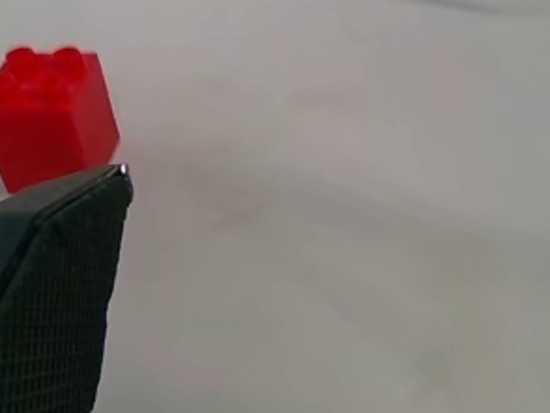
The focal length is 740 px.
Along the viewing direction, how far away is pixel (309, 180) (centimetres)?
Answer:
Around 24.1 centimetres
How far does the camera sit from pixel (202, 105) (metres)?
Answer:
Around 0.275 metres
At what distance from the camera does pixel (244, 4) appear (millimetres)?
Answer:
Around 329 millimetres
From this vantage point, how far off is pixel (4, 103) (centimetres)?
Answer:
Around 22.2 centimetres
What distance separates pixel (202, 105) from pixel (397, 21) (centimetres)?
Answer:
Around 10.0 centimetres
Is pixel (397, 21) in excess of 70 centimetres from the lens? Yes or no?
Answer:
No
